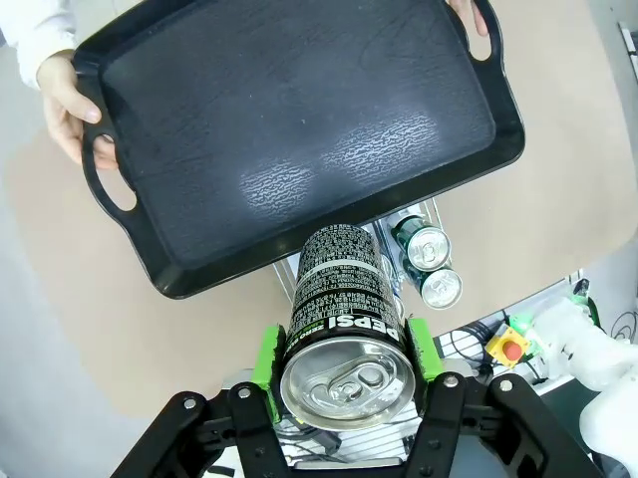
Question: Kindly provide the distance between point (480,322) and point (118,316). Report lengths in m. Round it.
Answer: Somewhere around 0.75 meters.

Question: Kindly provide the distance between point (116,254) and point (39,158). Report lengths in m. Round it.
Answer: Somewhere around 0.25 meters.

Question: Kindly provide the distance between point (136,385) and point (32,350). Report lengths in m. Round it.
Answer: Somewhere around 0.28 meters.

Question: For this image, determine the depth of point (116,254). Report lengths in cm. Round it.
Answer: 54 centimeters or so.

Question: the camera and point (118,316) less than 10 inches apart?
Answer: Nope.

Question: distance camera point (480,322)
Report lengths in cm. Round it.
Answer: 75 centimeters or so.

